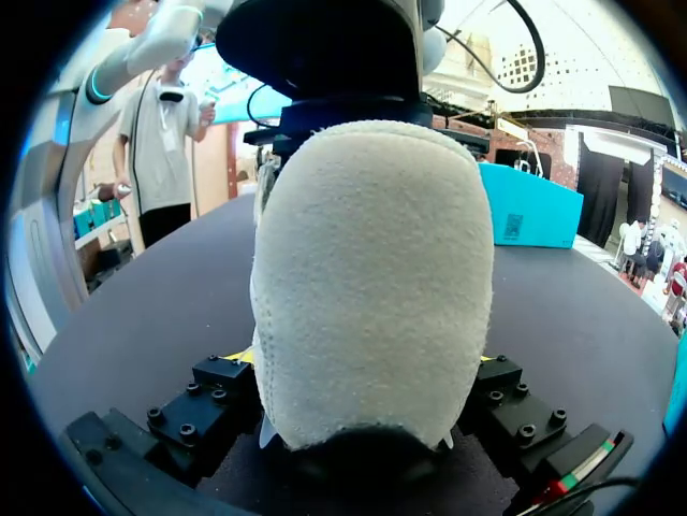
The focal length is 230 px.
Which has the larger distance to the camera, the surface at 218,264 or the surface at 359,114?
The surface at 218,264

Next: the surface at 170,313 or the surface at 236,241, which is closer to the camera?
The surface at 170,313

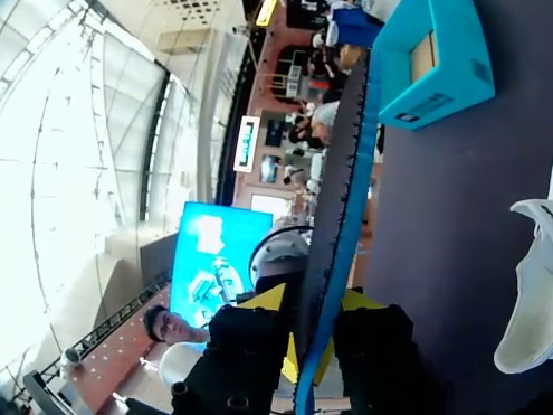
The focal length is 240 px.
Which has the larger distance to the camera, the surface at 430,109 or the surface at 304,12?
The surface at 304,12

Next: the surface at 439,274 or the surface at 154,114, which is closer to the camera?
The surface at 439,274

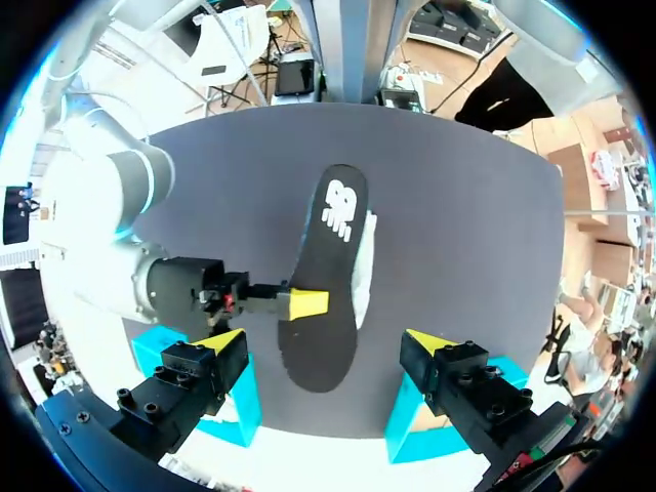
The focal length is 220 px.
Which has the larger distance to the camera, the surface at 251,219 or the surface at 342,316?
The surface at 251,219

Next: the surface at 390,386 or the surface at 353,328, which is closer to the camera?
The surface at 353,328

